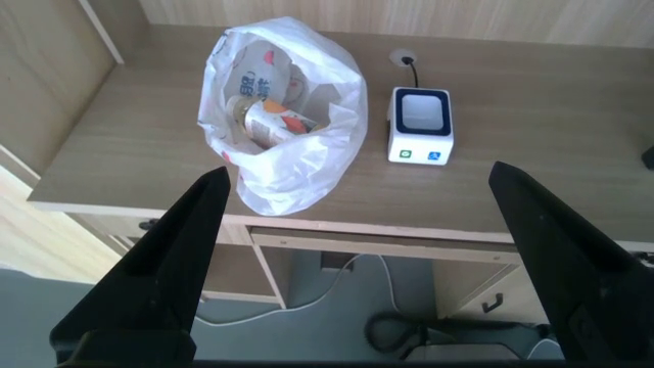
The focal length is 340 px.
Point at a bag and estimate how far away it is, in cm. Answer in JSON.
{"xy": [273, 60], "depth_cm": 60.5}
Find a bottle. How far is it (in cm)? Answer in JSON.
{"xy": [271, 124], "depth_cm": 52.0}
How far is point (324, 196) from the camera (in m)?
0.520
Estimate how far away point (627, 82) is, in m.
0.678
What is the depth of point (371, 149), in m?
0.575
